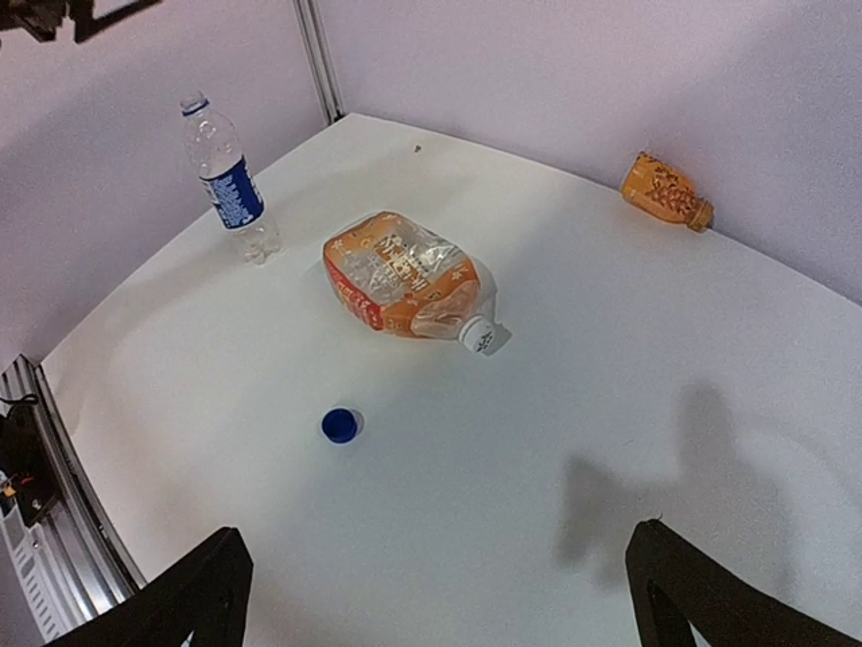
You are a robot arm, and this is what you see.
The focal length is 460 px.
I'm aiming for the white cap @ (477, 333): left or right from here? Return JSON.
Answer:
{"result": "right"}
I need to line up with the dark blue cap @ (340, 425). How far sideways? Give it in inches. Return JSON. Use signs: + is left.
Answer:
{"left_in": 3.3}
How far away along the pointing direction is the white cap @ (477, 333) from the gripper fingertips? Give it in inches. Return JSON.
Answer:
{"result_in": 11.7}
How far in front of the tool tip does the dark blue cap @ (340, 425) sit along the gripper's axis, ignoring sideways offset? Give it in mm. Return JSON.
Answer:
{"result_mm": 264}
